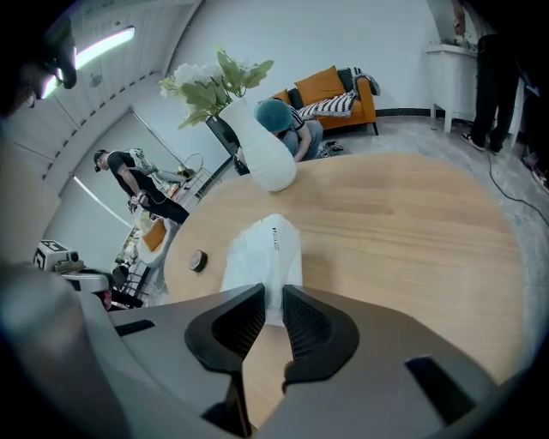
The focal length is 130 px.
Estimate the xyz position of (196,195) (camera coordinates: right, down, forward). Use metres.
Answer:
(-1.697, -0.588, 2.488)

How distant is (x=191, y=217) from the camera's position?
1.815ft

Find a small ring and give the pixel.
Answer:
(198, 261)

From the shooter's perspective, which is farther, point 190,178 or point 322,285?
point 190,178

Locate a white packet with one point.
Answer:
(262, 256)

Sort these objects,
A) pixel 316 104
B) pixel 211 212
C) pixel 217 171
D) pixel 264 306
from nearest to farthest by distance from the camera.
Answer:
pixel 264 306 → pixel 211 212 → pixel 316 104 → pixel 217 171

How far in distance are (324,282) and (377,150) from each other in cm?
118.8

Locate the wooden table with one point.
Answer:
(403, 232)

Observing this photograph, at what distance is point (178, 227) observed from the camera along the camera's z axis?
206.7cm

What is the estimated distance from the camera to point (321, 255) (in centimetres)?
16.4

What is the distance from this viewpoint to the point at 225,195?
473mm

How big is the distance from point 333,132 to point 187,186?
2.807 metres

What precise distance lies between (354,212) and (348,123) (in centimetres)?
127.6

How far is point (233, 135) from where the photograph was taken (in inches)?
79.35

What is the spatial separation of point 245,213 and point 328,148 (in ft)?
3.455

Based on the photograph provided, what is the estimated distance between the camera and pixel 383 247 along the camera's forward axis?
12.8 centimetres

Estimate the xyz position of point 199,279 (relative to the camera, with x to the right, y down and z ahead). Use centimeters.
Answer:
(-18.2, 13.5, 26.6)

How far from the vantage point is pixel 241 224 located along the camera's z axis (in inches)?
11.81

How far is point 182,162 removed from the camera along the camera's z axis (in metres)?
2.273

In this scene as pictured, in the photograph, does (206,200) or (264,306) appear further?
(206,200)
